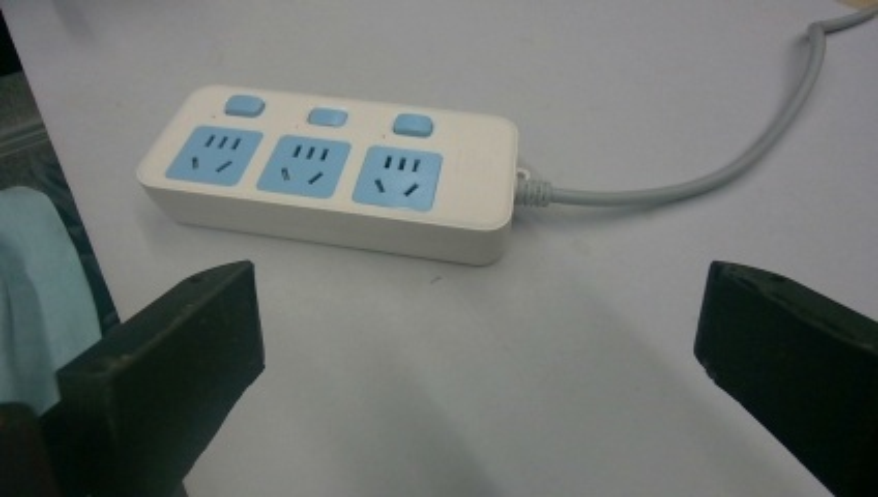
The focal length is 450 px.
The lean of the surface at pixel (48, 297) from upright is 89 degrees.
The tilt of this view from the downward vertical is 33 degrees.
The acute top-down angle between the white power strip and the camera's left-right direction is 9 degrees.
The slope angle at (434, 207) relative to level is 1 degree.
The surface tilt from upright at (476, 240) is 2 degrees.
